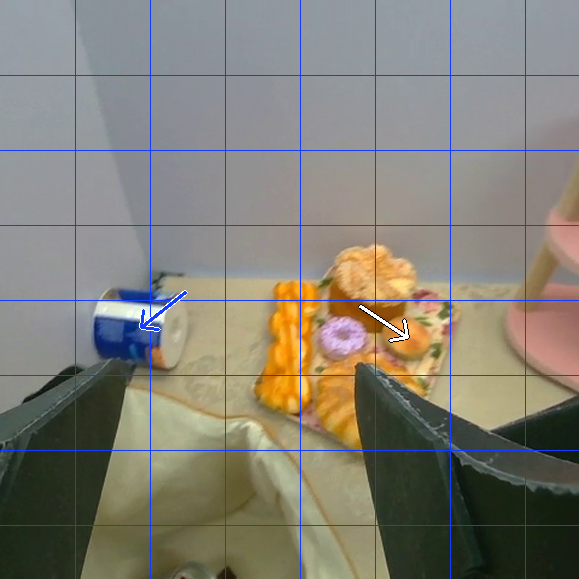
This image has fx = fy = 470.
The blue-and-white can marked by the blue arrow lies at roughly 61.7 cm from the camera.
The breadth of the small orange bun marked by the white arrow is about 6.5 cm.
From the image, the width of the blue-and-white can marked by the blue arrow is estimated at 13.8 cm.
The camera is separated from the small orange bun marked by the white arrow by 64.7 cm.
